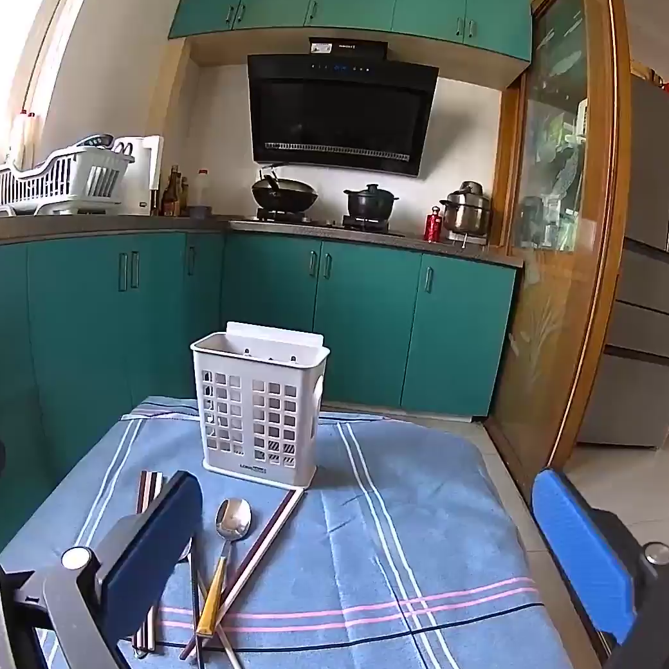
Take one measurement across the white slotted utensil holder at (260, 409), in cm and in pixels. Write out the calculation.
True size ≈ 18.3 cm
Edges: (245, 478), (262, 326)
Size in pixels = √((262 − 245)² + (478 − 326)²) = 153 px
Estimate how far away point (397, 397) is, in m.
1.783
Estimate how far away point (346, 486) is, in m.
0.458
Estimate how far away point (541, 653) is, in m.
0.239
